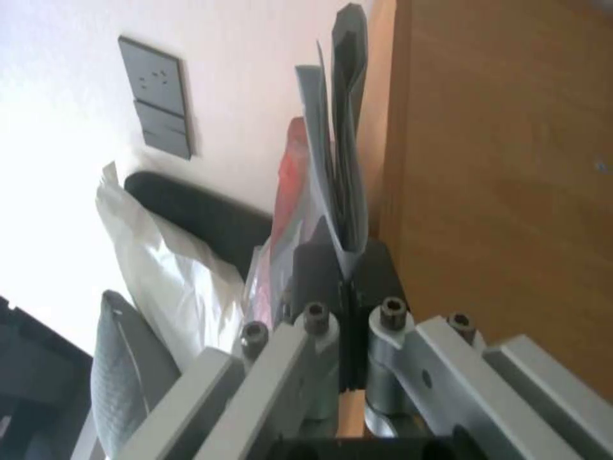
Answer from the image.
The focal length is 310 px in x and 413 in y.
(1) Tell me the distance between the camera and point (587,250).
Solution: Roughly 18.1 cm.
(2) Calculate the distance from point (587,250) to point (574,253).
Solution: Roughly 1.1 cm.
(3) Tell me the distance between the camera and point (574,253).
Solution: Roughly 17.8 cm.
(4) Judging by depth only, is point (104,47) nearer to the viewer than point (446,391)? (Y/N)
Solution: N.
(5) Distance, point (86,56) to point (20,130)?
Solution: Roughly 29.9 cm.
(6) Of point (86,56) and point (20,130), which one is farther from the camera?
Solution: Point (20,130).
